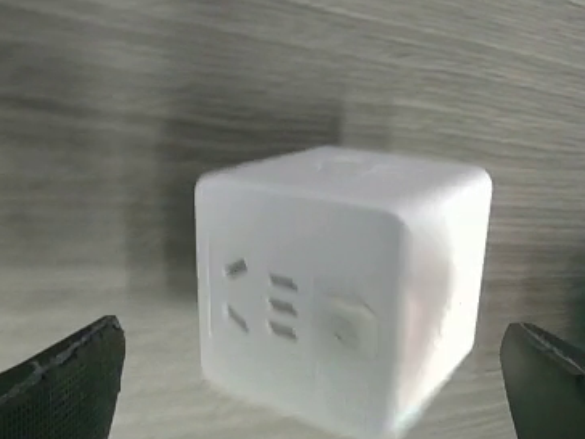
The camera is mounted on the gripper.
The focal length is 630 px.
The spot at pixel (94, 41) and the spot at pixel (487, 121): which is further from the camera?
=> spot at pixel (487, 121)
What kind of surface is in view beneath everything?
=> It is a greyish surface with a wood-grain pattern.
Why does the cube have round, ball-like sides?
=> It doesn't; its sides are flat, with rounded edges.
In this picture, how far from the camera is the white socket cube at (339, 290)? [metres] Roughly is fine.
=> 0.14
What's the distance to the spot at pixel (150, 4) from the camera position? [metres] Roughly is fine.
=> 0.17
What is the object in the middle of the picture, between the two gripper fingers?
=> A white power socket cube
